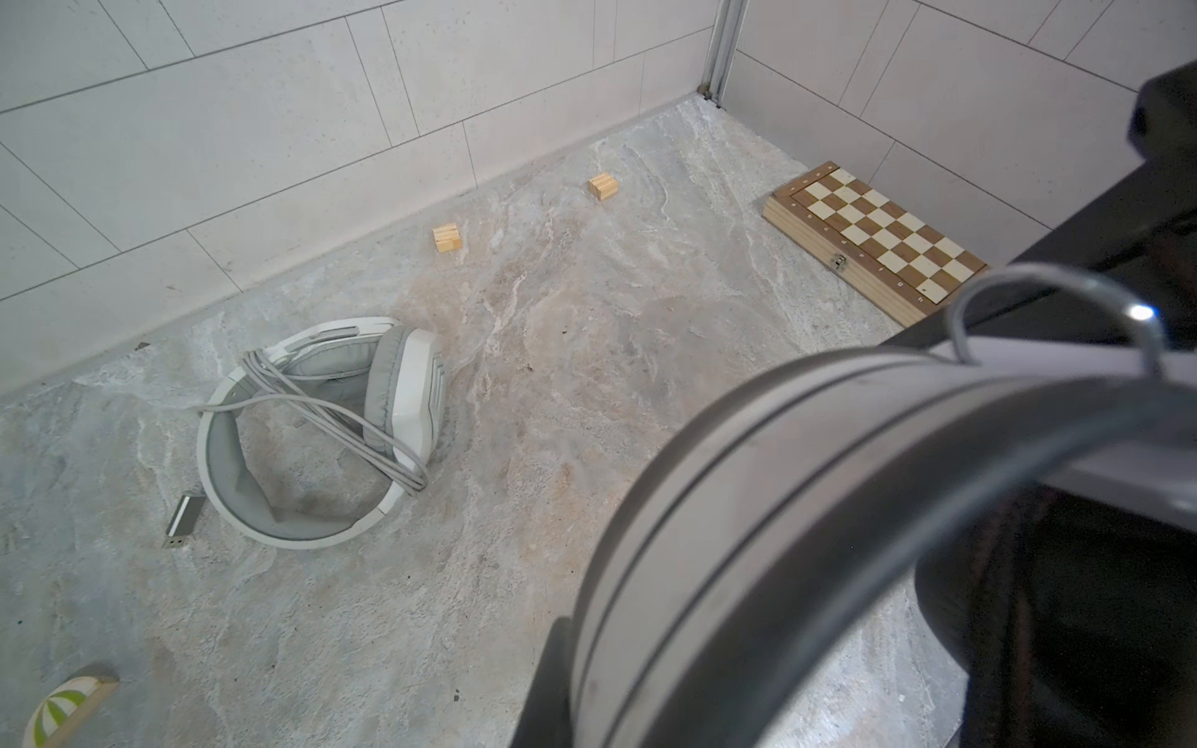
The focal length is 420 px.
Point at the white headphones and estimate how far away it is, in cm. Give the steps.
Pixel: (330, 378)
Edge pixels: (321, 323), (321, 546)
Size in the image = 546 - 323 = 223 px
True size ~ 17.5 cm
Distance from the camera = focal length * true size / size in the image = 420 * 17.5 / 223 = 33.0 cm
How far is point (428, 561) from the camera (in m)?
0.359
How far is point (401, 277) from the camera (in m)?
0.512
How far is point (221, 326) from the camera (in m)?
0.475
